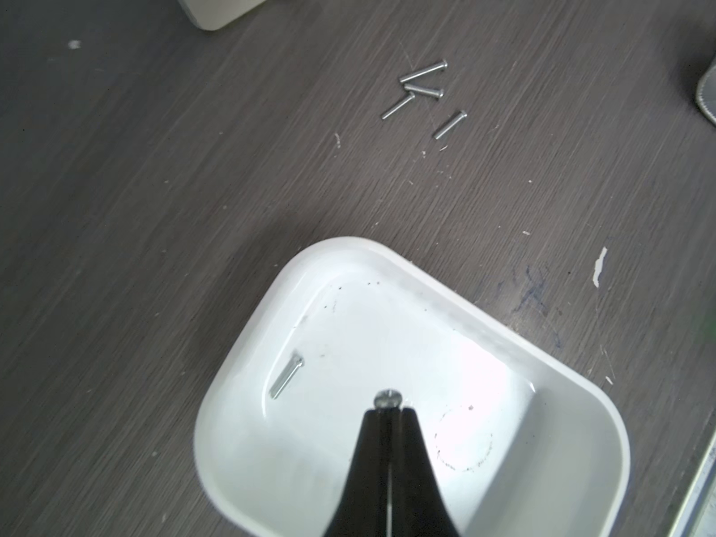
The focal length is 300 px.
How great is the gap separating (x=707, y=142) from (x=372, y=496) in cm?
40.1

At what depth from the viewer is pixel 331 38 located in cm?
24.3

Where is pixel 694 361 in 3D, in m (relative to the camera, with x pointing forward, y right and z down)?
(0.240, 0.294, 0.076)

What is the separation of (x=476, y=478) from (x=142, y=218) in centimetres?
31.4

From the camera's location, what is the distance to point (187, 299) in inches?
9.20

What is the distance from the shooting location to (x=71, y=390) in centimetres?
23.0

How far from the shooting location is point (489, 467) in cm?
23.2

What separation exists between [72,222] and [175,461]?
0.581 feet

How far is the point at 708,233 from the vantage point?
24.5 centimetres

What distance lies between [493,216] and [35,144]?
350 millimetres

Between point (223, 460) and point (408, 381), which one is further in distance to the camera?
point (408, 381)

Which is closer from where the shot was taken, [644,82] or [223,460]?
[223,460]

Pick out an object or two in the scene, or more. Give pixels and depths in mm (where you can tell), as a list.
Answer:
- table [133,186]: 236 mm
- white storage box [245,353]: 183 mm
- screw [386,399]

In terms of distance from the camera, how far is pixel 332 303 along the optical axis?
233 mm

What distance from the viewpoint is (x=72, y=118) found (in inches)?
9.32

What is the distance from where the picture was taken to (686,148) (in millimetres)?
247

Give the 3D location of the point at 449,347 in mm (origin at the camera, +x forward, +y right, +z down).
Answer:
(234, 73, 58)
